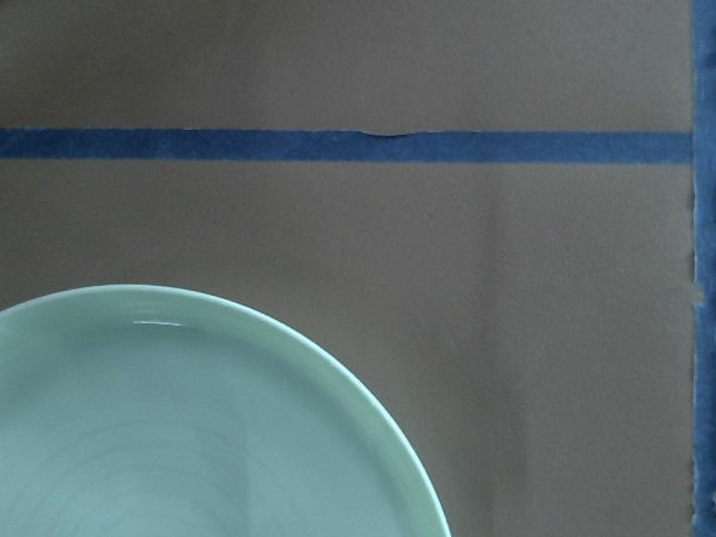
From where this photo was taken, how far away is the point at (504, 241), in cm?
around 17.5 cm
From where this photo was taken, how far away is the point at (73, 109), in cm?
around 18.6 cm
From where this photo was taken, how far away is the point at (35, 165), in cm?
around 18.6 cm
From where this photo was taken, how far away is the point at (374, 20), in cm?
around 18.1 cm
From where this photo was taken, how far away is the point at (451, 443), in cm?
around 17.4 cm
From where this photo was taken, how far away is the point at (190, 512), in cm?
around 17.5 cm
